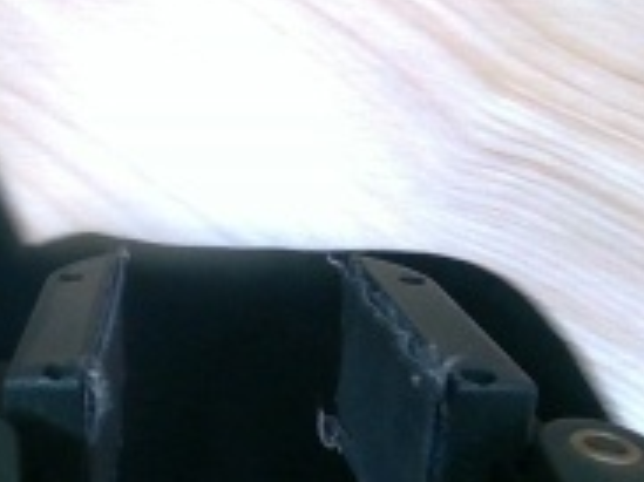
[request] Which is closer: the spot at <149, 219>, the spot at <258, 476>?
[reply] The spot at <258, 476>
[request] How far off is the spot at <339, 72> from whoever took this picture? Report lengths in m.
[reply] ~0.189 m
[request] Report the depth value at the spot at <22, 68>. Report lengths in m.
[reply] ~0.185 m
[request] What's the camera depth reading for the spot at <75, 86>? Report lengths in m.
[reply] ~0.184 m
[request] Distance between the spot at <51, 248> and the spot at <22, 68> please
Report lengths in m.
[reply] ~0.051 m
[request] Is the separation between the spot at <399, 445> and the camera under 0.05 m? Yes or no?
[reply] No
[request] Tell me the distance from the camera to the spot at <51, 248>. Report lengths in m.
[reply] ~0.165 m
